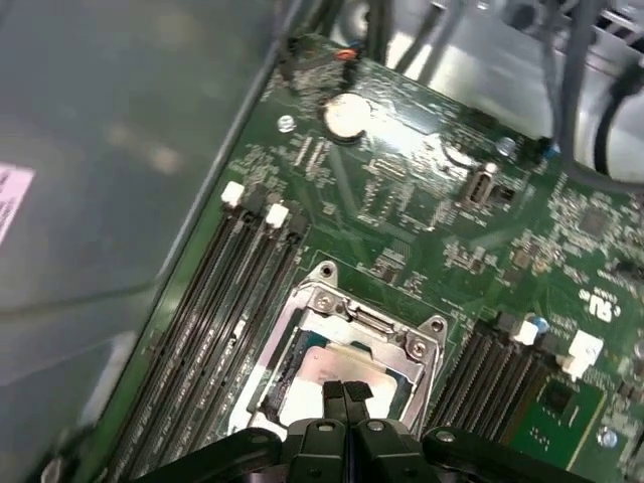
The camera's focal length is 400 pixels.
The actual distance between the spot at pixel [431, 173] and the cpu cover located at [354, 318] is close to 7.4 centimeters.
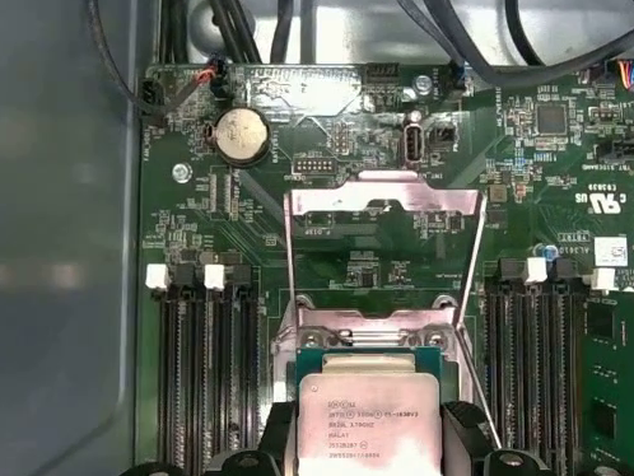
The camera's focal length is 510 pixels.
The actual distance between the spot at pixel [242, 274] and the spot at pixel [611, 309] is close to 12.8 centimeters.
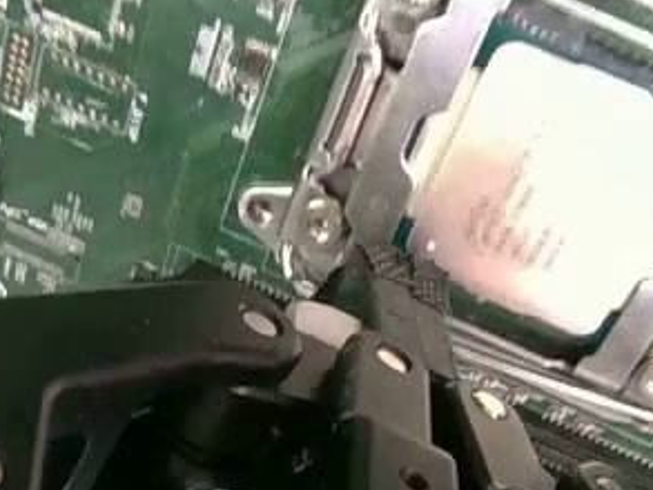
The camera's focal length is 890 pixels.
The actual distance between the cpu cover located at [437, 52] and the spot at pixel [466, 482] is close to 7.3 centimeters.
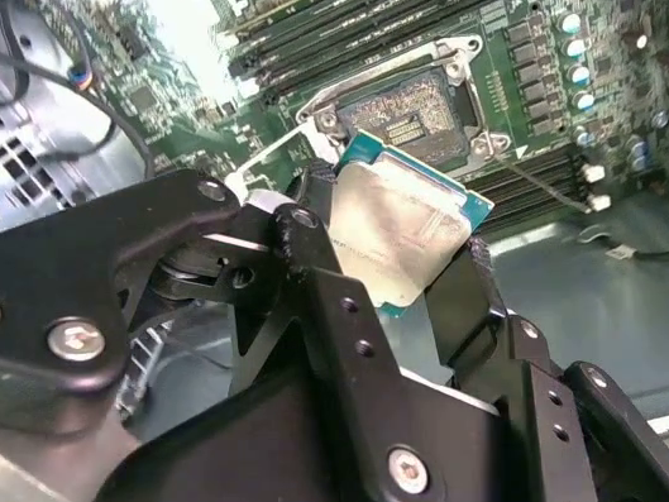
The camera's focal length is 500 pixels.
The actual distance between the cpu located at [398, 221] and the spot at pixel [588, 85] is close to 17.7 centimeters.
